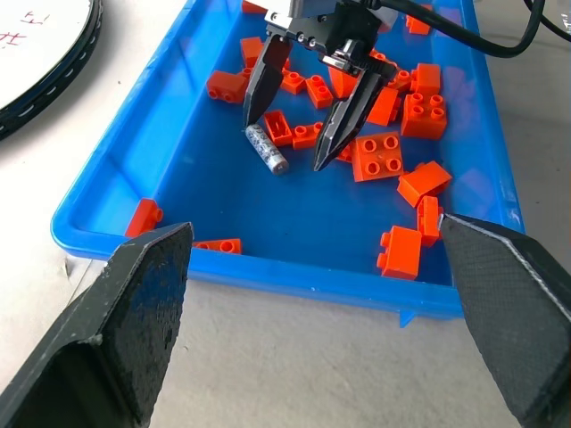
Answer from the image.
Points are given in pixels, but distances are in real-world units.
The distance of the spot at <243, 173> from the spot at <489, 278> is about 19.6 cm.
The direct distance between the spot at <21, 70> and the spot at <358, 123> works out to 29.8 cm.
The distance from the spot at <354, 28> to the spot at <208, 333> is 19.5 cm.
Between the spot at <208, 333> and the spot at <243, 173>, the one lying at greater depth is the spot at <243, 173>.
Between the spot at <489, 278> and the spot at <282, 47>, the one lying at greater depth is the spot at <282, 47>.
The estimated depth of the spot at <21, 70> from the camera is 30.5 cm.
